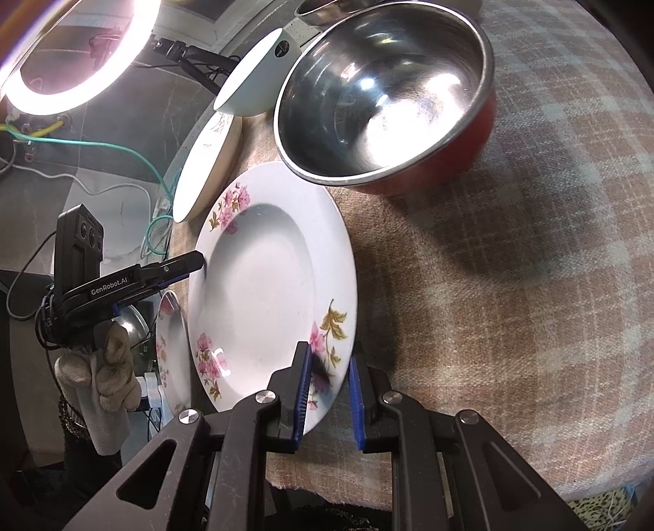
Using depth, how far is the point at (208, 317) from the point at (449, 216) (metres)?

0.214 m

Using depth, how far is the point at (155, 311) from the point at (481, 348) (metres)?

0.756 m

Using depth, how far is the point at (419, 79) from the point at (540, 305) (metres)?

0.129 m

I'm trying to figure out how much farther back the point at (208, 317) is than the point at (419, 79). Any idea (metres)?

0.122 m

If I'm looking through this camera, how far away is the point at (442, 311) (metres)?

0.109 m

